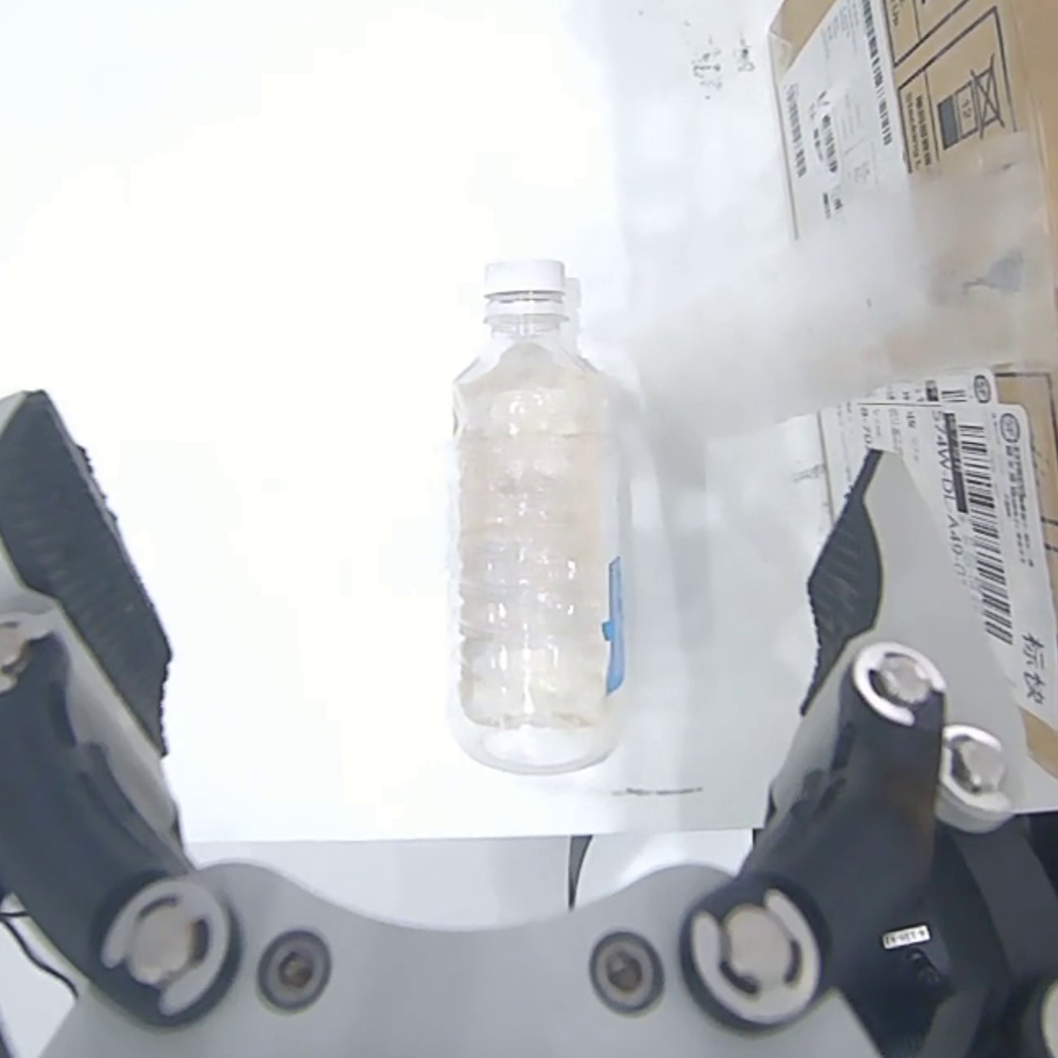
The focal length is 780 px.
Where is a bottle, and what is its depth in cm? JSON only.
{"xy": [536, 464], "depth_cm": 25.5}
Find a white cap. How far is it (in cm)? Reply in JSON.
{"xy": [529, 284], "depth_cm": 28.9}
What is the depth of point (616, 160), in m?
0.312
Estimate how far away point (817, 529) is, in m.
0.314
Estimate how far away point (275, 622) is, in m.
0.337
